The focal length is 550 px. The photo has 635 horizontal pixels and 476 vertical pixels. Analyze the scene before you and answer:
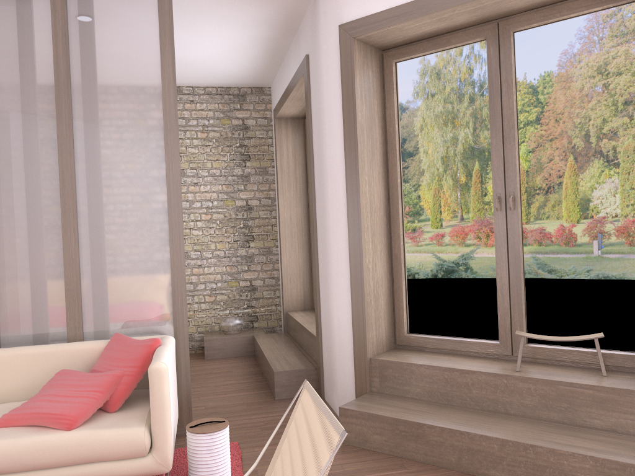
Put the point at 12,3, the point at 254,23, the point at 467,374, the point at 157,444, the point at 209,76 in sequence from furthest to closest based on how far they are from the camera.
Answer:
1. the point at 209,76
2. the point at 254,23
3. the point at 12,3
4. the point at 467,374
5. the point at 157,444

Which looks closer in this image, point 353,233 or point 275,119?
point 353,233

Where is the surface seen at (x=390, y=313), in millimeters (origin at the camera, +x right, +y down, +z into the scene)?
(554, 577, 4178)

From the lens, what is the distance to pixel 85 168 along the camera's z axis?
12.4 ft

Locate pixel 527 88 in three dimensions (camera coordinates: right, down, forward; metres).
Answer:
(1.36, -0.97, 3.56)

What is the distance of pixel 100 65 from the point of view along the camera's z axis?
3.79m

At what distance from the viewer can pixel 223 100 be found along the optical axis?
22.2 feet

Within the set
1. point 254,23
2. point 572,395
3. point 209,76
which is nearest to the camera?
point 572,395

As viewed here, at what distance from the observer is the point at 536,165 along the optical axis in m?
3.54

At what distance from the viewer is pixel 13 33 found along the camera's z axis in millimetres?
3718

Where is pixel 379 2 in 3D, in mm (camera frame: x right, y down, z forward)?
(429, -1622, 3781)

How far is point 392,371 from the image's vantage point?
3825 millimetres

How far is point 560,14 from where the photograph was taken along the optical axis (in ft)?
11.2

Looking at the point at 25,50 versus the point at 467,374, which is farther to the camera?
the point at 25,50

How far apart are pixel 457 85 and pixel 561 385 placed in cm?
208

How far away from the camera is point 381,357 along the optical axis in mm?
3938

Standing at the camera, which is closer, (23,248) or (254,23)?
(23,248)

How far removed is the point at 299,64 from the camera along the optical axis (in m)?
4.98

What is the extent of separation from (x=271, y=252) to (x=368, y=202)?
3072mm

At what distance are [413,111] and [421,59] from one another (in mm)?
374

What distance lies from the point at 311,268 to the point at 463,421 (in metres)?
3.51

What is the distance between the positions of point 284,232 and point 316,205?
196cm

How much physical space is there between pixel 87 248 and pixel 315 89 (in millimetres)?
2099
